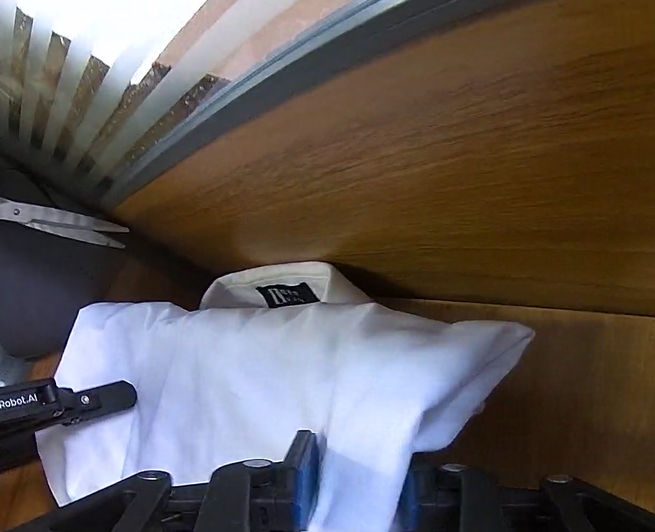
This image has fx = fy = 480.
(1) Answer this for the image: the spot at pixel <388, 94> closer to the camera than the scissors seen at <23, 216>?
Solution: Yes.
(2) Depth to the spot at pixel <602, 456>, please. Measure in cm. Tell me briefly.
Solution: Close to 14.3 centimeters.
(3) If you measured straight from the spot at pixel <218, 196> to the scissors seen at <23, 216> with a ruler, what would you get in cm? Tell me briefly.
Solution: Roughly 17.4 centimeters.
